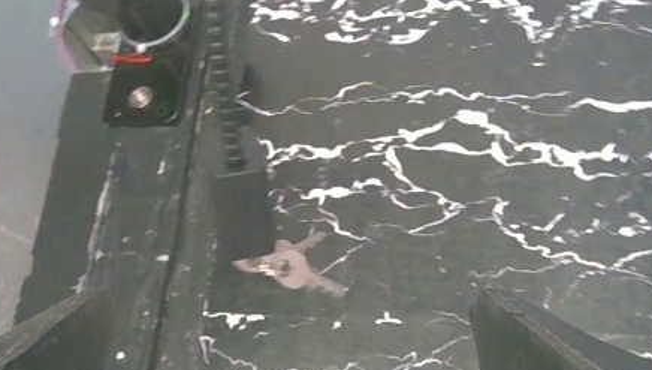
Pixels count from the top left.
Q: Camera distance of the surface at 607,183? Report lengths in inches. Answer in JSON.
A: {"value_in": 17.2}
Q: Let me know the depth of the surface at 458,69. Report lengths in inches. Answer in JSON.
A: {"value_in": 19.6}
Q: Out of the surface at 570,348 and the surface at 17,286, which one is the farther away? Answer in JSON.
A: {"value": "surface at 17,286"}
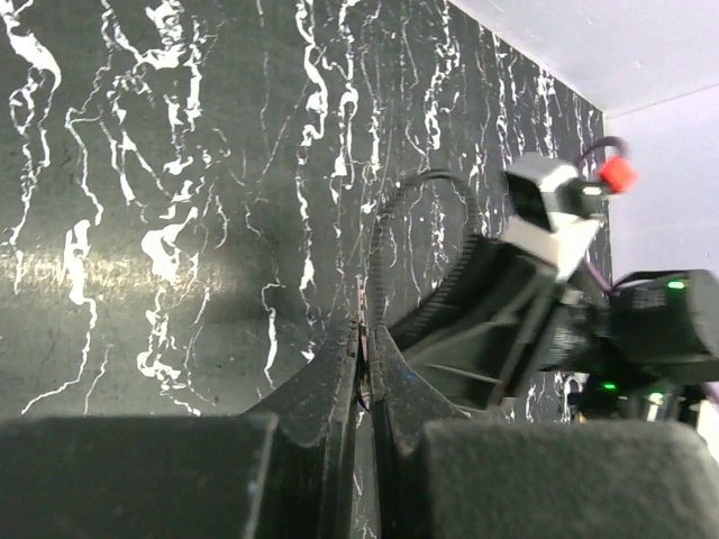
Q: Camera distance of the surface at 583,365? Report lengths in inches. Answer in JSON.
A: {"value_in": 13.2}
Q: Let me know the depth of the surface at 288,21. Report lengths in inches. Answer in JSON.
A: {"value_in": 17.0}
